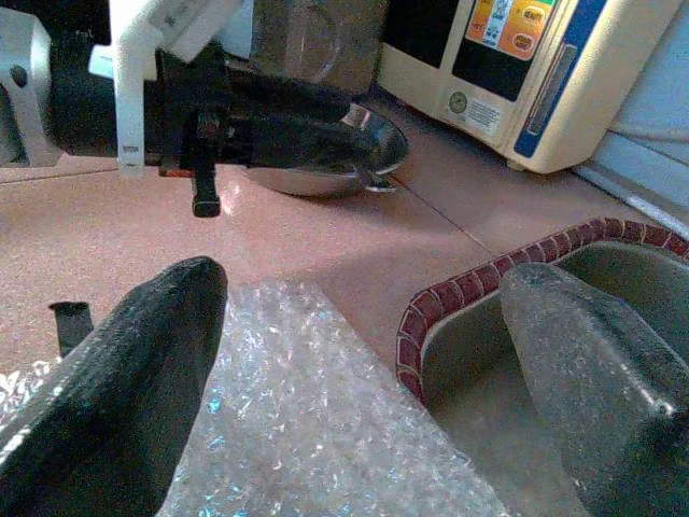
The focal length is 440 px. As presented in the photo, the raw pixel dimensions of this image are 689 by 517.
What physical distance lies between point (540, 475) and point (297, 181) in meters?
0.294

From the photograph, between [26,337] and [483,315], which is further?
[483,315]

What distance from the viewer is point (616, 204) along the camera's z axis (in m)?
0.398

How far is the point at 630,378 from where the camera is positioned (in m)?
0.061

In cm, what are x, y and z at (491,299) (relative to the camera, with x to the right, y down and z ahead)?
(9.9, 3.2, 28.6)

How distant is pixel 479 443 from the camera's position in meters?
0.340

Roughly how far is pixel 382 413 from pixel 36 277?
0.183 metres

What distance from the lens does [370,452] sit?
0.443 feet

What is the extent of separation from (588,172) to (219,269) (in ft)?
1.408

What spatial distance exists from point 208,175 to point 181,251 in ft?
0.251

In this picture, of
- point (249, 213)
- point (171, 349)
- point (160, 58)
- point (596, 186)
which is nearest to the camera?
point (171, 349)

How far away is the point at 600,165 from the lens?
0.461m

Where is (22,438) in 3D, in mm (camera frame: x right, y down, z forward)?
(-38, 22, 51)

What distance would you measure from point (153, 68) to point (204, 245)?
0.384 ft

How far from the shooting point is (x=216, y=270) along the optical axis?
9.6cm

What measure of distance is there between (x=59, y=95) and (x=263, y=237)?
0.442 ft

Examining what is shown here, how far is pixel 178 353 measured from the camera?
7.0 cm

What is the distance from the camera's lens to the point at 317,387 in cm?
15.3

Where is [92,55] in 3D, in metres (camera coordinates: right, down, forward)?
(-0.091, -0.071, 0.155)

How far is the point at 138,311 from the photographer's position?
7.0 cm

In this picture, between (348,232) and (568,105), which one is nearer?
(348,232)

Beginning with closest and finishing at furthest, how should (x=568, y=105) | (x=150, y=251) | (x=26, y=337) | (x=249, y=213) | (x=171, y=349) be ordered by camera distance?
(x=171, y=349) < (x=26, y=337) < (x=150, y=251) < (x=249, y=213) < (x=568, y=105)

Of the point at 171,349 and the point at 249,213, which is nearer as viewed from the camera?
the point at 171,349
